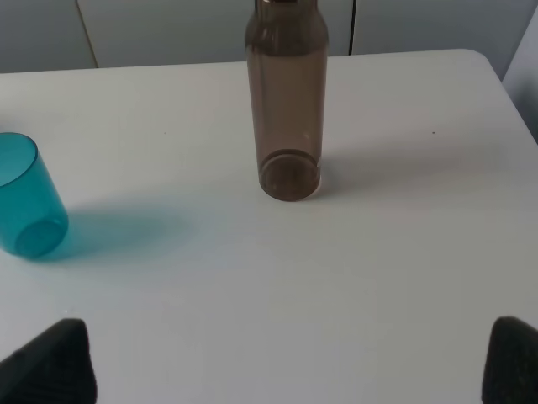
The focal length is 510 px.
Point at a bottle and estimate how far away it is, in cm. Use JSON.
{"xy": [287, 41], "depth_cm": 37.8}
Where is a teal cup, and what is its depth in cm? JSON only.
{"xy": [34, 222], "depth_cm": 44.0}
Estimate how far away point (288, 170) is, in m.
0.478
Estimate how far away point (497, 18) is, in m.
0.765
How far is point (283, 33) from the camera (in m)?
0.376
